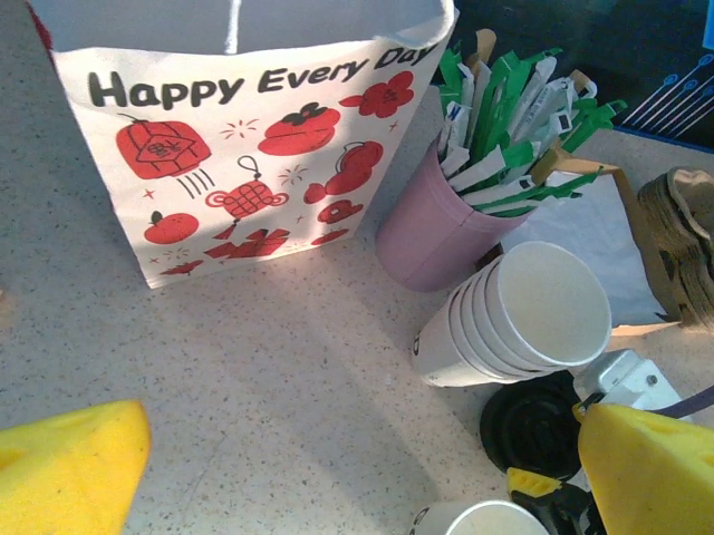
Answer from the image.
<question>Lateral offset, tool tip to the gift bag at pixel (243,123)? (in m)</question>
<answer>0.068 m left</answer>
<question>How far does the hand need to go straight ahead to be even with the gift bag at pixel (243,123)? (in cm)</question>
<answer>18.6 cm</answer>
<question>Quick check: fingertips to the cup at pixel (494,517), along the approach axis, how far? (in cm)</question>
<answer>13.3 cm</answer>
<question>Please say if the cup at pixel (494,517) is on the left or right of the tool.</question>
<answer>right</answer>
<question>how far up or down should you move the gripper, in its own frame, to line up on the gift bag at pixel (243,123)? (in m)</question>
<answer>0.034 m up</answer>
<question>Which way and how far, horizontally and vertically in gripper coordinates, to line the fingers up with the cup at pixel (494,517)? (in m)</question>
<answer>0.098 m right; 0.236 m down</answer>
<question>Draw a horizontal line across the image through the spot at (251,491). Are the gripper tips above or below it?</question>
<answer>above</answer>
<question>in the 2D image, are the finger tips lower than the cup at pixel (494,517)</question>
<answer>no</answer>
